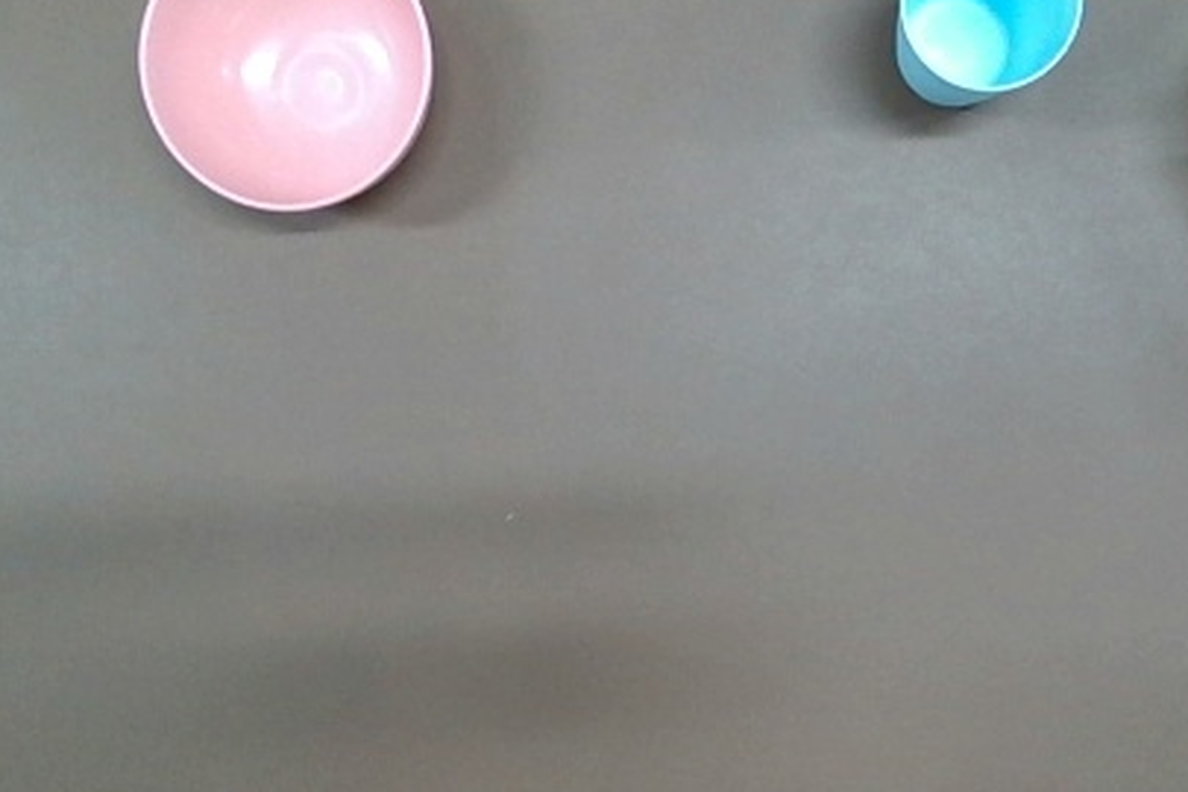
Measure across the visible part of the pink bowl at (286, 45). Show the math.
Actual span: about 13.3 cm
Edges: (139, 58), (429, 58)
Apparent span = 429 - 139 = 290 px
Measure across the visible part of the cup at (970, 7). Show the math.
Actual span: about 8.2 cm
Edges: (899, 7), (1080, 7)
Apparent span = 1080 - 899 = 181 px
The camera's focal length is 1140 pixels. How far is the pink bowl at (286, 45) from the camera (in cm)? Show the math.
Distance from the camera = focal length * actual span / apparent span = 1140 * 13.3 / 290 = 52.3 cm
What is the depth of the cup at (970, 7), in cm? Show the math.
Distance from the camera = focal length * actual span / apparent span = 1140 * 8.2 / 181 = 51.6 cm
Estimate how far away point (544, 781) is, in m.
0.588
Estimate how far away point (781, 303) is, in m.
0.566
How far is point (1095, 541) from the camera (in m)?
0.572
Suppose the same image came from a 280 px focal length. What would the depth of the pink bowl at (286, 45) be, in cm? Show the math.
Distance from the camera = focal length * actual span / apparent span = 280 * 13.3 / 290 = 12.8 cm
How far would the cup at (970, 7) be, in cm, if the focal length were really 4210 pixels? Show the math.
Distance from the camera = focal length * actual span / apparent span = 4210 * 8.2 / 181 = 190.7 cm
